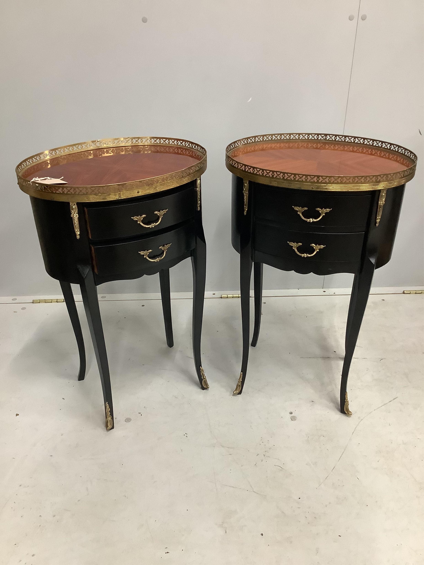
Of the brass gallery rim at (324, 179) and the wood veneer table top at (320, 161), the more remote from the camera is the wood veneer table top.
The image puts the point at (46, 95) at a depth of 1.9 m.
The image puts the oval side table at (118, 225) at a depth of 1.3 m.
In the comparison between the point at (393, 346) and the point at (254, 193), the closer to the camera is the point at (254, 193).
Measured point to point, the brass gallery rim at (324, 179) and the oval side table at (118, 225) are 0.5 m apart.
